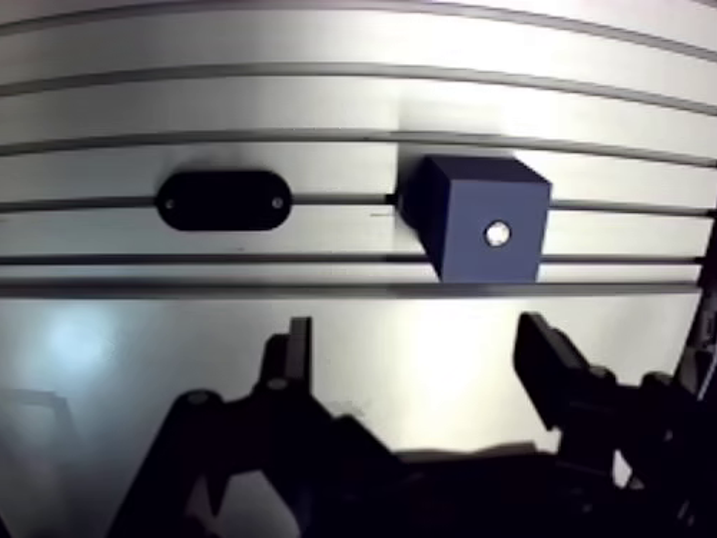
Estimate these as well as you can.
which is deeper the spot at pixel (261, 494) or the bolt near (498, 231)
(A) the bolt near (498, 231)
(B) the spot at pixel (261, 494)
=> B
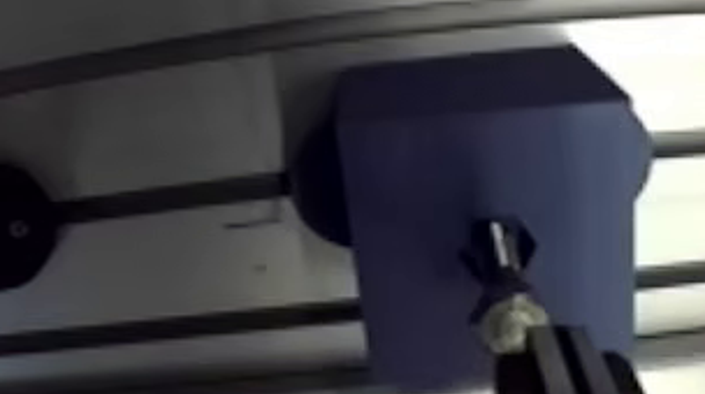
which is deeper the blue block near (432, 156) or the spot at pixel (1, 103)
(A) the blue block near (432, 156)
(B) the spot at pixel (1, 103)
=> B
